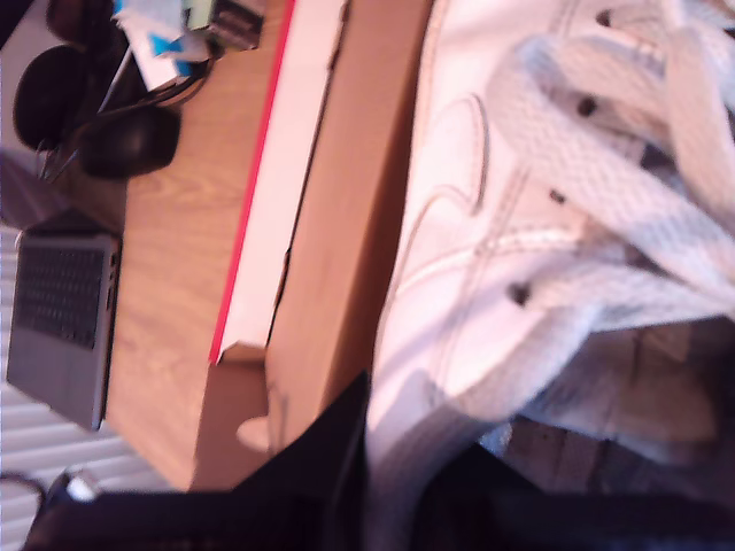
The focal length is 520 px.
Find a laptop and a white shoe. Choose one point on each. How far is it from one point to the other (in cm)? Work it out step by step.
Laptop: at (67, 272), depth ≈ 70.7 cm
White shoe: at (532, 201), depth ≈ 7.7 cm
Gap across the image ≈ 43.6 cm
Depth gap = 70.7 - 7.7 = 63.0 cm
Straight-line distance = sqrt(gap across the image^2 + depth gap^2) = sqrt(43.6^2 + 63.0^2) = 76.6 cm
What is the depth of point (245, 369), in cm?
41.3
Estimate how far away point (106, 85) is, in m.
0.629
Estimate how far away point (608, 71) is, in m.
0.081
